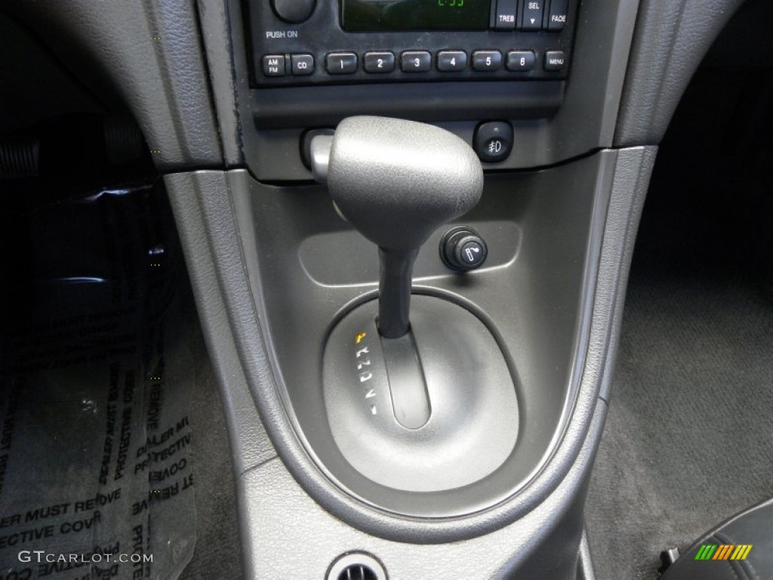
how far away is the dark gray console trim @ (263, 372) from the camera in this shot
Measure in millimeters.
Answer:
526 millimeters.
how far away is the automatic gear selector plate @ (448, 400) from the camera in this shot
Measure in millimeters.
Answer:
579 millimeters.
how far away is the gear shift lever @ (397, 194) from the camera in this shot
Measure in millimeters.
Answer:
459 millimeters.
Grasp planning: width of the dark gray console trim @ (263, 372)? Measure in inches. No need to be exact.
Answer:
10 inches.
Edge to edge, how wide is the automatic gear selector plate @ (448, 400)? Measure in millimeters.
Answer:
117 millimeters.
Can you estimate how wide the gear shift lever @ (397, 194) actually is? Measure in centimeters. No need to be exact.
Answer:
7 centimeters.
